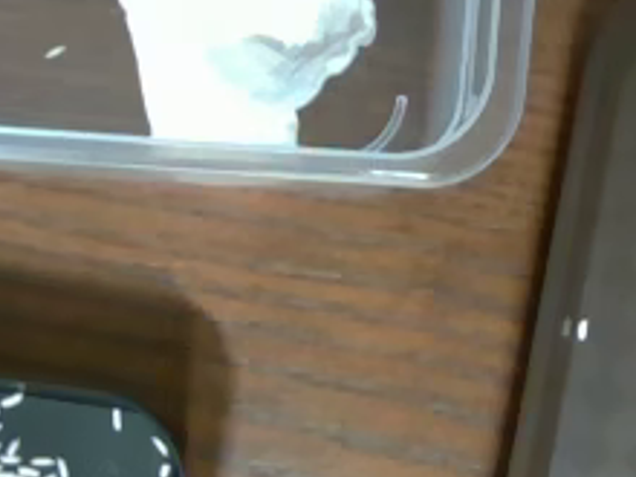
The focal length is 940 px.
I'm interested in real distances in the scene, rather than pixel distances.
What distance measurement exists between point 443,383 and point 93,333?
4.02 inches

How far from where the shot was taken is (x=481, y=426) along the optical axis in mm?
273

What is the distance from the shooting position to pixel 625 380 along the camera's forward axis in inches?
10.60

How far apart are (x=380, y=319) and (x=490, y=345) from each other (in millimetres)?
34

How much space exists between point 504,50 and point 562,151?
1.35 inches

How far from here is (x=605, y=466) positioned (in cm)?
26.7

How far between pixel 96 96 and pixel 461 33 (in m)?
0.106

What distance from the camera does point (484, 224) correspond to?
0.278 metres

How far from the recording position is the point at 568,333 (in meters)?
0.271

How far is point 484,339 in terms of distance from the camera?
0.275m

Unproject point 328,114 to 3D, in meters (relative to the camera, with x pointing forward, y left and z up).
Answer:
(0.280, -0.004, 0.036)

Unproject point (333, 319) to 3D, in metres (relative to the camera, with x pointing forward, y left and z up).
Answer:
(0.277, -0.005, -0.024)

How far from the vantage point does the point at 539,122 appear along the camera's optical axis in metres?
0.279

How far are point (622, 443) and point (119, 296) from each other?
0.505 feet

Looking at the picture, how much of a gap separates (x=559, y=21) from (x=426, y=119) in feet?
0.164

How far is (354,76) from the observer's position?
0.281m

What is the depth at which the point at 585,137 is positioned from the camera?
27.5 centimetres

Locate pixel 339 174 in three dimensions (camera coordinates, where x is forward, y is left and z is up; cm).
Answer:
(27.8, -0.7, 1.8)
